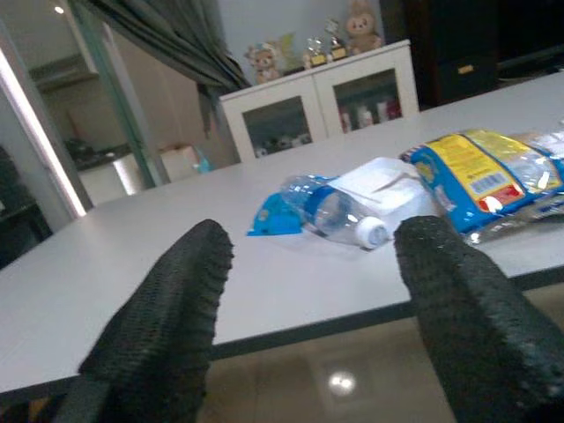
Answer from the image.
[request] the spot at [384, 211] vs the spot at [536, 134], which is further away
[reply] The spot at [536, 134].
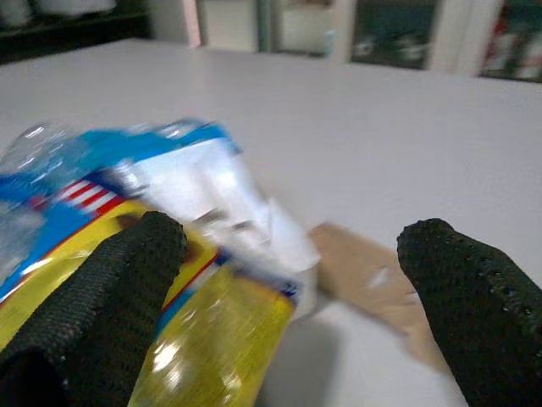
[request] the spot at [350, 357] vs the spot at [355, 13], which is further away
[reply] The spot at [355, 13].
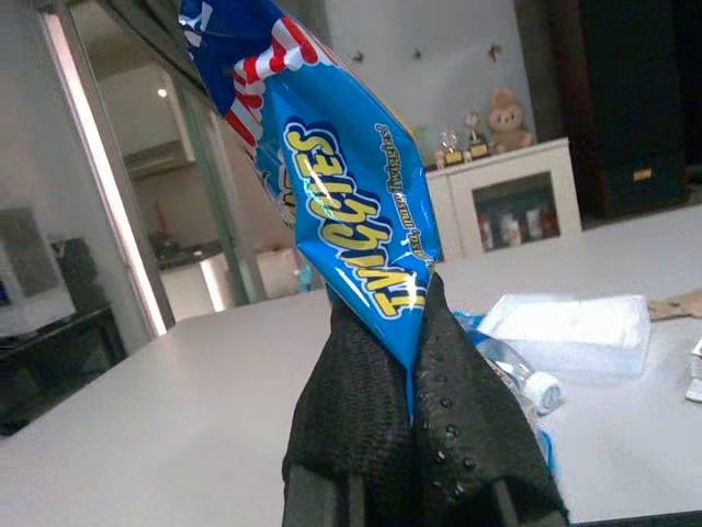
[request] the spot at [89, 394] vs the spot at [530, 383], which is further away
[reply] The spot at [89, 394].
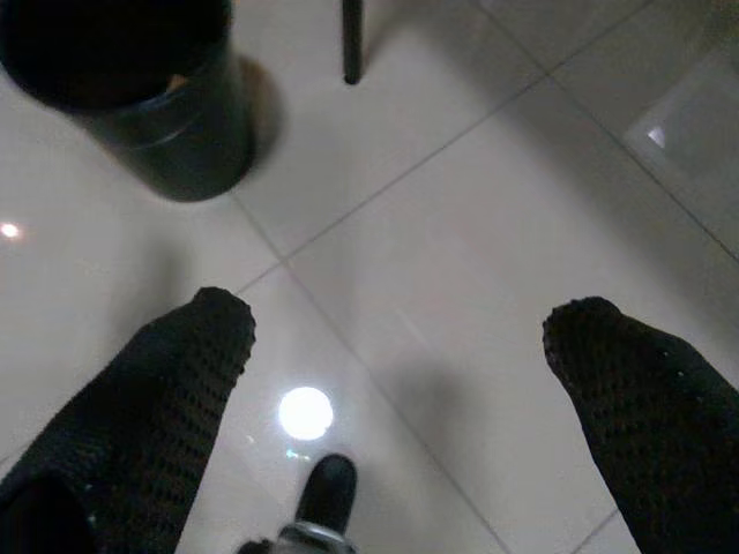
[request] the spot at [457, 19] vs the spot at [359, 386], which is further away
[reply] The spot at [457, 19].
